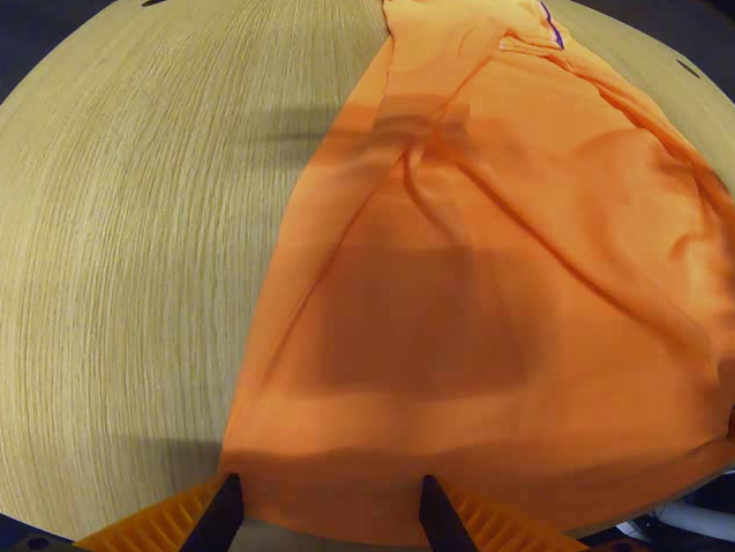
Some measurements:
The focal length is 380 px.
| point (x=383, y=213) depth estimate | 17.4 centimeters. |
| point (x=602, y=314) minus point (x=366, y=449) depth | 3.3 centimeters. |
| point (x=98, y=156) range from camera | 18.1 centimeters. |
| viewer distance to point (x=211, y=122) | 18.8 centimeters. |
